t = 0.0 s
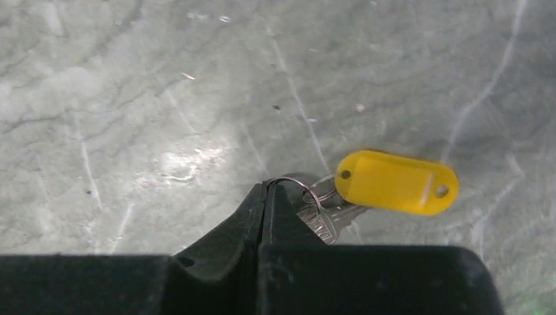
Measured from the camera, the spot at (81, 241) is 6.7 inches away.
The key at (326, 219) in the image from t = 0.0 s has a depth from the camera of 6.1 inches.
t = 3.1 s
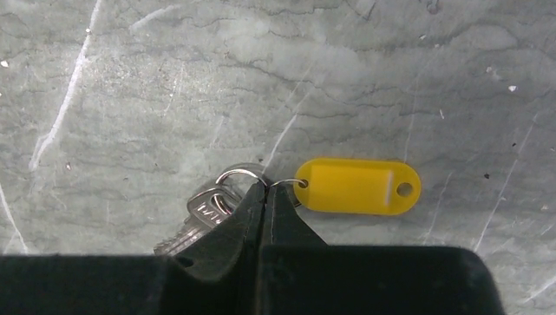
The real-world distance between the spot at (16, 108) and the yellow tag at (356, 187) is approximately 5.2 inches.
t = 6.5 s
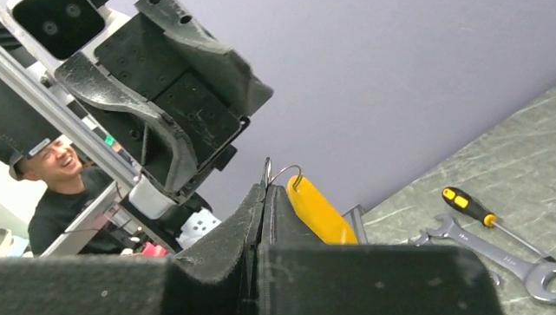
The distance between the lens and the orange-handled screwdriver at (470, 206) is 21.1 inches.
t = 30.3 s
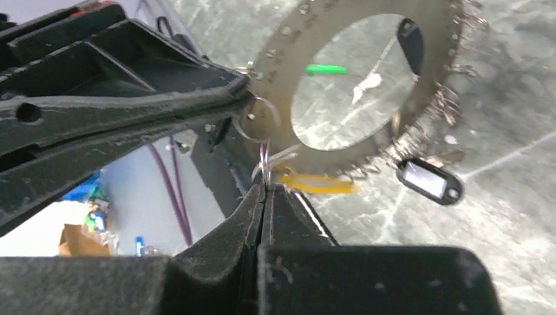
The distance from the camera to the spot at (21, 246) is 107.8 inches.
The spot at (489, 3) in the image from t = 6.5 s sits 23.9 inches from the camera.
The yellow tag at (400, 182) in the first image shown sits 5.5 inches from the camera.
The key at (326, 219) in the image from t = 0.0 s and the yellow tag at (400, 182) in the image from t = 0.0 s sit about 1.3 inches from each other.
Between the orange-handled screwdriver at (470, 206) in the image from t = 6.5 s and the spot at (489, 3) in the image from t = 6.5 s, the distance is 13.5 inches.
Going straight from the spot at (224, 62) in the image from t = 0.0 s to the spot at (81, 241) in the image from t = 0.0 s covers 4.2 inches.
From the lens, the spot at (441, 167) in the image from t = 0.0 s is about 5.4 inches away.
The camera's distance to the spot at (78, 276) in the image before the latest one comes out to 1.3 inches.
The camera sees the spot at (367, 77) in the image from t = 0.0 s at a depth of 5.2 inches.
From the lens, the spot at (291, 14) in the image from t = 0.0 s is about 4.9 inches away.
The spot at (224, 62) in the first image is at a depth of 5.2 inches.
